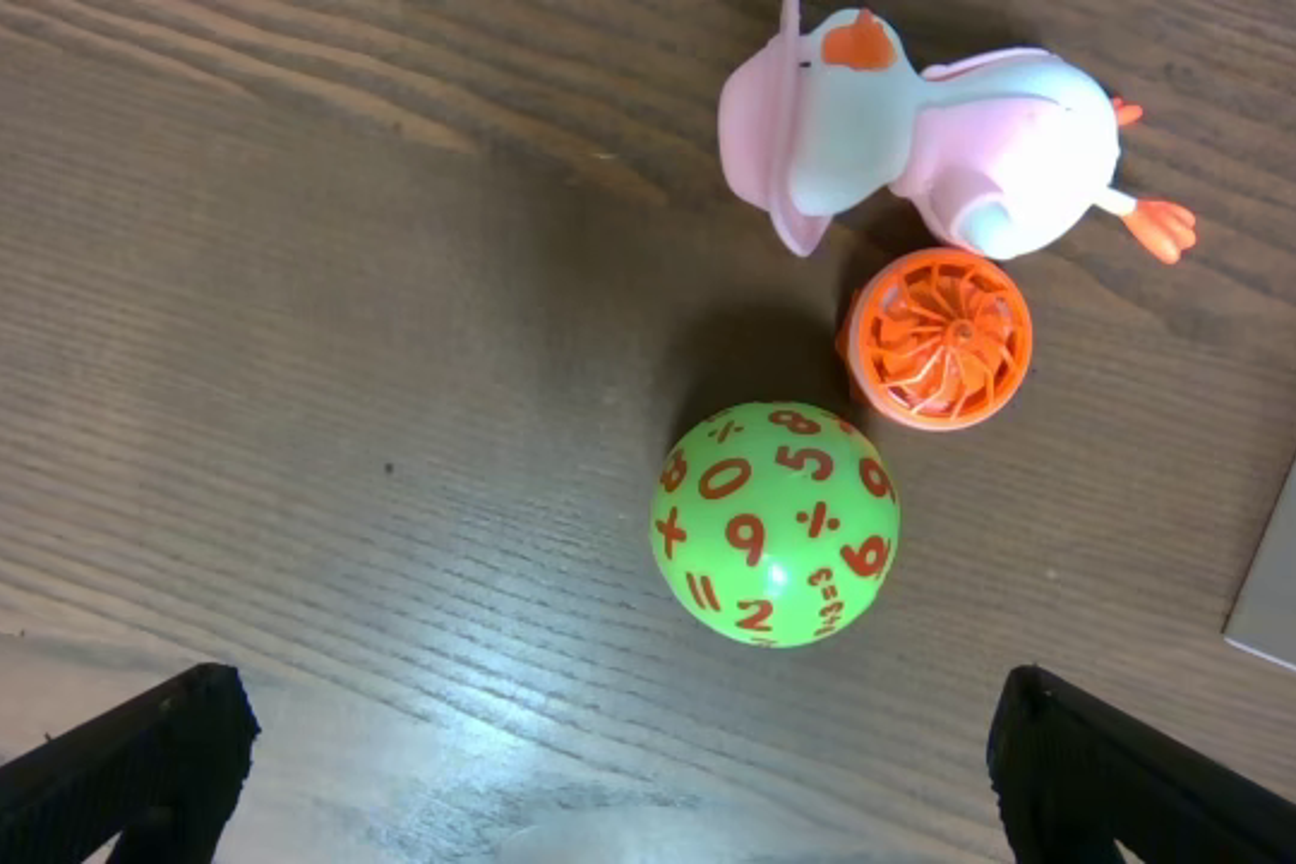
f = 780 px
**To find the pink-white duck toy in a copy of this photo rotated 180 degrees, should you look on the left or right?**
left

**A curtain drawn sideways across the camera's view hides the green number ball sooner than the pink-white duck toy. Was it drawn from the right or left?**
left

